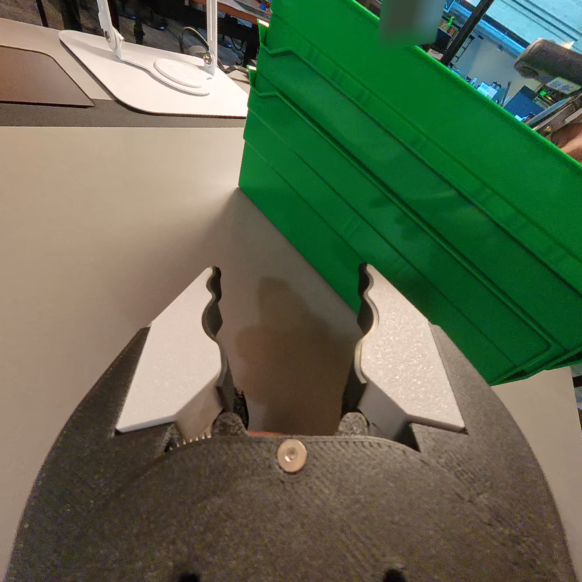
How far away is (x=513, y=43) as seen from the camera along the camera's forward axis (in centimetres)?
426.2

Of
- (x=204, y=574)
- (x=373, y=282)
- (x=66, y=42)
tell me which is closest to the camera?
(x=204, y=574)

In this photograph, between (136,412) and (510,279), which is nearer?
(136,412)

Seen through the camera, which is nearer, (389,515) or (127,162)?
(389,515)

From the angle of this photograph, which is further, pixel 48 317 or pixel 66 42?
pixel 66 42

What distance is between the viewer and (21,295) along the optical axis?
0.135 metres

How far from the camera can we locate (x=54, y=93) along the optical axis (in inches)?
9.15

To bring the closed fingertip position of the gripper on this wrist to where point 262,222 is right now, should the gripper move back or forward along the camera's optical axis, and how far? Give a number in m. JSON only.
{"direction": "forward", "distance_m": 0.100}

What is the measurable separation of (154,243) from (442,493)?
0.680 ft

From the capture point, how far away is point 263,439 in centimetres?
5.3

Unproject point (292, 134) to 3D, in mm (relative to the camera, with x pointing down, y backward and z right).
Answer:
(-120, -187, 1)

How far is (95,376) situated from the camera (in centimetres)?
12.8

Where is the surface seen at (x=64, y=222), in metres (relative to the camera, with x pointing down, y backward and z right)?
(-0.047, -0.167, -0.155)

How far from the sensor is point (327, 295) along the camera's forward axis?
0.232 meters

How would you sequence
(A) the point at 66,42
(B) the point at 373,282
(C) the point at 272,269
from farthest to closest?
(A) the point at 66,42, (C) the point at 272,269, (B) the point at 373,282

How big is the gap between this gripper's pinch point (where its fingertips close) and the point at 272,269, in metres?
0.071

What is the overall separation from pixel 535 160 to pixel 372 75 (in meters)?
0.092

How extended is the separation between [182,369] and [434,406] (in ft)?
0.231

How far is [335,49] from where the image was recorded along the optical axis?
0.141 metres

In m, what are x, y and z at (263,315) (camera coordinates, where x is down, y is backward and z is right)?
(0.019, -0.191, -0.022)

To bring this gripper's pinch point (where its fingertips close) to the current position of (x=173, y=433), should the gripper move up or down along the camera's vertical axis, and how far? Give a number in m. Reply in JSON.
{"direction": "down", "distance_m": 0.051}

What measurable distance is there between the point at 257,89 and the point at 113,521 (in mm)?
242

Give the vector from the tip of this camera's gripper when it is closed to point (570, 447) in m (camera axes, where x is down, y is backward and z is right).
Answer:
(0.178, -0.100, 0.288)

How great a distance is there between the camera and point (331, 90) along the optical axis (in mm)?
154

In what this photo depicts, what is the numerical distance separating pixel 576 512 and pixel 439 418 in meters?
0.300

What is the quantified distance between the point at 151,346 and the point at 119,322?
8.8 cm

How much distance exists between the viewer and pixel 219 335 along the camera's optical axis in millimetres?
168
